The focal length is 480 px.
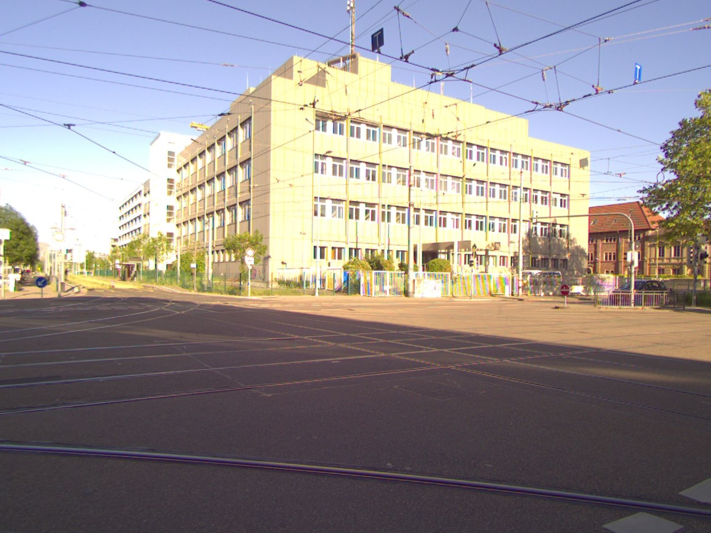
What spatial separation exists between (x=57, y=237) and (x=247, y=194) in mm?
27361

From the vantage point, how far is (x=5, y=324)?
14428 millimetres

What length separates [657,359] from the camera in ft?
32.6

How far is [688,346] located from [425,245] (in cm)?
4742

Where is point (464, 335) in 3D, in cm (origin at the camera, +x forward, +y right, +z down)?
(1329, 289, 180)

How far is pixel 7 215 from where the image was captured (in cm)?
4140

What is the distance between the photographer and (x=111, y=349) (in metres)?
10.1

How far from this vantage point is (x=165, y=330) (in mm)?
13419

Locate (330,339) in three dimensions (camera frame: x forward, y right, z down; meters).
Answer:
(12.00, -0.64, 1.75)

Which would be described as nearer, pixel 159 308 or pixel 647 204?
pixel 159 308

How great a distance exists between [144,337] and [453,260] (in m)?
46.4

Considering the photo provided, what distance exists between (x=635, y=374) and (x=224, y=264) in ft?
188

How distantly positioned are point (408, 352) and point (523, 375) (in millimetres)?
2582

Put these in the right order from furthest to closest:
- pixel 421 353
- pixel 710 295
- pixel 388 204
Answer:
pixel 388 204 → pixel 710 295 → pixel 421 353

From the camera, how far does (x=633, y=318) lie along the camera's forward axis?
65.8ft

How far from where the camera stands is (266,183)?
168 ft

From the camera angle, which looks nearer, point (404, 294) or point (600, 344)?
point (600, 344)

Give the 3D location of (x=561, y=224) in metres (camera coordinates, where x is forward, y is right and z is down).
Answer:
(80.84, 32.69, -6.41)

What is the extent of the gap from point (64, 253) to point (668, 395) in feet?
105

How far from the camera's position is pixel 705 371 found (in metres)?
8.82

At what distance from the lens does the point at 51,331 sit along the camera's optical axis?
41.8 feet

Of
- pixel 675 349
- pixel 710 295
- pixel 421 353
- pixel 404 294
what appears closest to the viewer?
pixel 421 353

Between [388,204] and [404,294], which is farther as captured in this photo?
[388,204]
